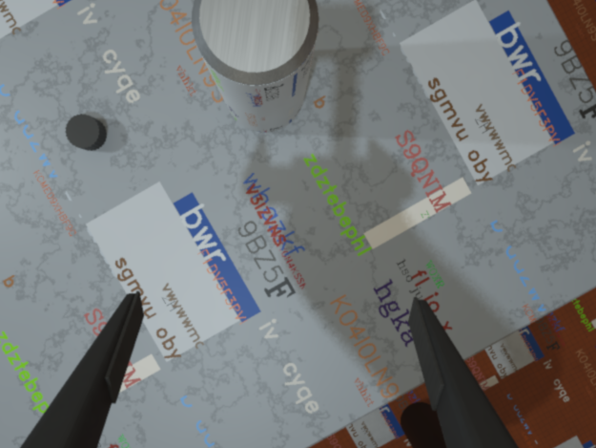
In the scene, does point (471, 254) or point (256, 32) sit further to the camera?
point (471, 254)

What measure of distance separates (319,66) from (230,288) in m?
0.162

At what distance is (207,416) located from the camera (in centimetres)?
34.3

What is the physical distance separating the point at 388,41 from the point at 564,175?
0.150 metres

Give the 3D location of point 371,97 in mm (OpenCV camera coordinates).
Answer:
(49, -85, 342)

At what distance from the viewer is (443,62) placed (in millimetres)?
343

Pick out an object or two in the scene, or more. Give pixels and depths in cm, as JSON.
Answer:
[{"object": "cap", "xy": [86, 132], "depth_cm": 32.2}, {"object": "can", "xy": [257, 44], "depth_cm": 20.6}]

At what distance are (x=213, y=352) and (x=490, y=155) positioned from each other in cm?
23.2

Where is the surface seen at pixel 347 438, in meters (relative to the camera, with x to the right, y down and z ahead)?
(0.115, 0.500, 1.162)

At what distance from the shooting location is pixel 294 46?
0.206 meters

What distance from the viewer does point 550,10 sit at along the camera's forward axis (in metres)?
0.345

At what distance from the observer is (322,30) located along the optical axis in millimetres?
340

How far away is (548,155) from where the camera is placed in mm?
347

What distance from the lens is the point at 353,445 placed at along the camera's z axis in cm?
116.3

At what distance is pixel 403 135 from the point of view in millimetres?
343

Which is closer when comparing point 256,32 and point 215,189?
point 256,32

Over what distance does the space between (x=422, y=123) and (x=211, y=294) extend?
18.5cm
